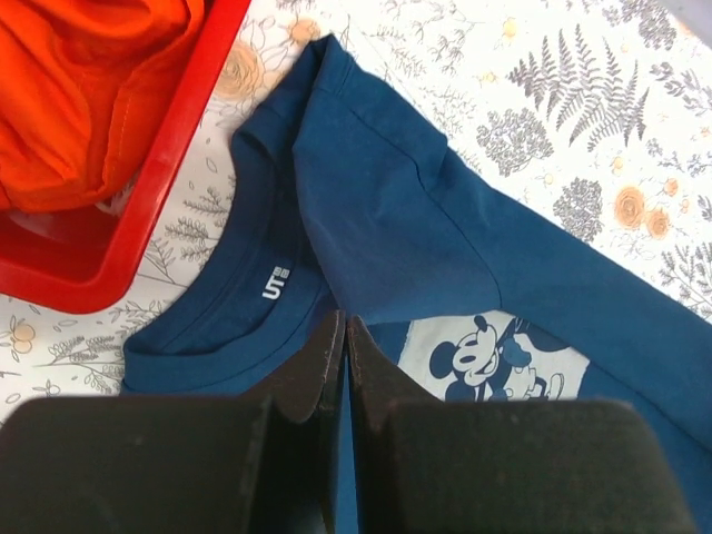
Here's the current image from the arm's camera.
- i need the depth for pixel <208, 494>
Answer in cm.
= 2.9
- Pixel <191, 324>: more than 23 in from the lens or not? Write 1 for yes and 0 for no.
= 0
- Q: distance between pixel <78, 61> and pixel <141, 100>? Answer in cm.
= 2.9
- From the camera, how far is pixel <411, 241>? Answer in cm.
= 29.4
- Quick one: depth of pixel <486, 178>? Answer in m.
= 0.339
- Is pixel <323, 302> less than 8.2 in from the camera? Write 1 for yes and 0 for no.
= 0
